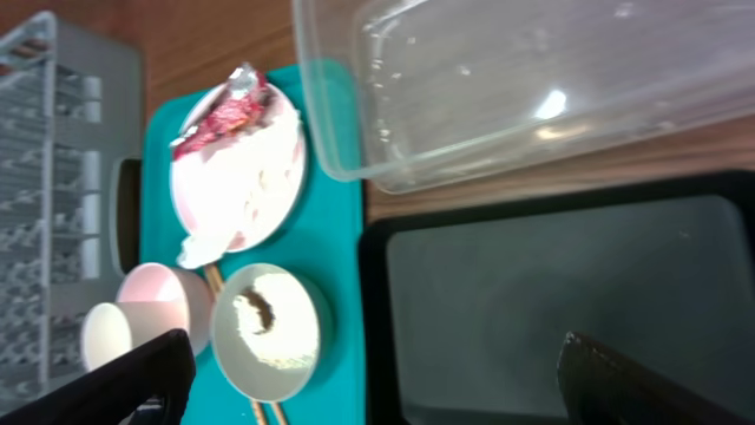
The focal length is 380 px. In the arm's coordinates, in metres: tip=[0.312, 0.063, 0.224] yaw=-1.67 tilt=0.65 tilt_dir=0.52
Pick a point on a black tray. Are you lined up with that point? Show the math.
Black tray: pixel (714, 198)
Where the gripper would land, going straight down: (492, 279)
Error right in the picture ~ 0.144 m
Error up in the picture ~ 0.059 m
Picture right, in the arm's axes = (cos(yaw), sin(yaw)) = (cos(-1.67), sin(-1.67)) = (-0.099, -0.995)
Picture up, in the arm's axes = (-sin(yaw), cos(yaw)) = (0.995, -0.099)
Move = error right * picture right + error up * picture up = 0.144 * (-0.099, -0.995) + 0.059 * (0.995, -0.099) = (0.044, -0.149) m
Goal = tip + move = (0.312, 0.063) + (0.044, -0.149) = (0.356, -0.086) m
Length of the move = sqrt(0.044**2 + (-0.149)**2) = 0.155 m
Lined up (within 0.02 m)? 0.155 >= 0.02, so no
